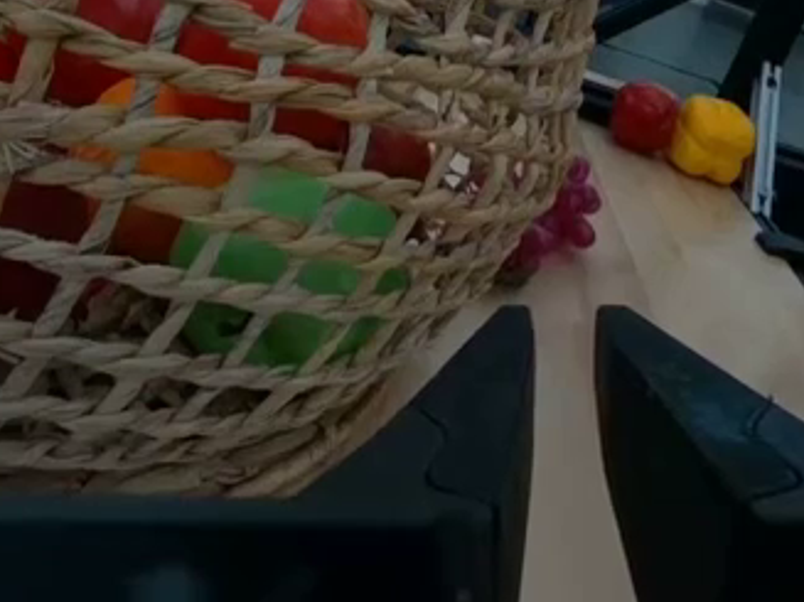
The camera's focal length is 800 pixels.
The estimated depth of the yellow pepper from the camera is 0.709 m.
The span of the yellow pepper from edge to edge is 0.068 m.
